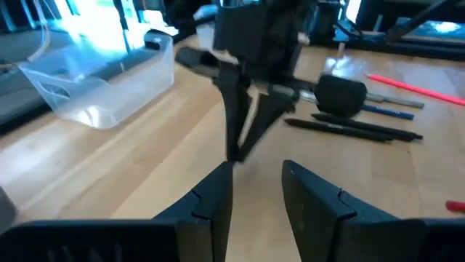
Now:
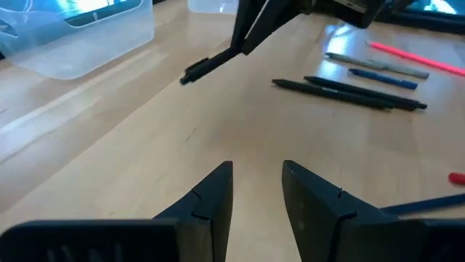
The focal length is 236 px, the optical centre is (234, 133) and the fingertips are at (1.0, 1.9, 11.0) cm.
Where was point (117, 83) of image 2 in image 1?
[149, 128]
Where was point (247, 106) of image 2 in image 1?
[263, 146]
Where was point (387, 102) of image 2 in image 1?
[387, 134]
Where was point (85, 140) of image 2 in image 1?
[130, 184]
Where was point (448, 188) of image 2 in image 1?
[446, 214]
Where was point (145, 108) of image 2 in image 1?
[176, 151]
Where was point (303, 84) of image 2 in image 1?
[311, 121]
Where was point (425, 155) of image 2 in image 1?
[423, 184]
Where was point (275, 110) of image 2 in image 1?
[288, 149]
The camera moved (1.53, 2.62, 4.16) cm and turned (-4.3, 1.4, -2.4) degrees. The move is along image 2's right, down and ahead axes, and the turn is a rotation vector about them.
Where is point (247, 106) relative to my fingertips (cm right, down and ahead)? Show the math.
Same point in image 1: (263, 146)
Lens distortion: small
Corrected for the turn = (263, 146) rotated by (4.3, -1.4, 2.4) degrees = (257, 129)
Shift in y = 129 − 106 = 23 px
Pixels from centre = 129 − 133 = -4 px
Depth = (focal length × move down − pixels from centre × move ahead) ÷ shift = (236 × 2.62 − (-4) × 4.16) ÷ 23 = (618.32 − (-16.64)) ÷ 23 = 634.96 ÷ 23 = 27.6 cm
Right of the camera = (x − centre x) × depth ÷ focal length = (247 − 234) × 27.6 ÷ 236 = 1.5 cm
Down from the camera = (y − centre y) × depth ÷ focal length = (106 − 133) × 27.6 ÷ 236 = -3.2 cm
Offset = (right, down, depth) − fingertips = (1.5, -3.2, 27.6) − (1.0, 1.9, 11.0) = (0.5, -5.1, 16.6) cm
Would closing now pinch that exact spot? no
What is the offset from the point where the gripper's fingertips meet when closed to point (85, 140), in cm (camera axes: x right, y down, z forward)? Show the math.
Same point in image 1: (130, 184)
Lens distortion: small
Corrected for the turn = (130, 184) rotated by (4.3, -1.4, 2.4) degrees = (123, 162)
Shift in x = 123 − 85 = 38 px
Pixels from centre = 123 − 234 = -111 px
Depth = (focal length × move right − pixels from centre × move ahead) ÷ shift = (236 × 1.53 − (-111) × 4.16) ÷ 38 = (361.08 − (-461.76)) ÷ 38 = 822.84 ÷ 38 = 21.7 cm
Right of the camera ≈ -13.9 cm
Down from the camera ≈ 0.7 cm
Offset = (right, down, depth) − fingertips = (-13.9, 0.7, 21.7) − (1.0, 1.9, 11.0) = (-14.9, -1.2, 10.7) cm
Would closing now pinch that exact spot? no
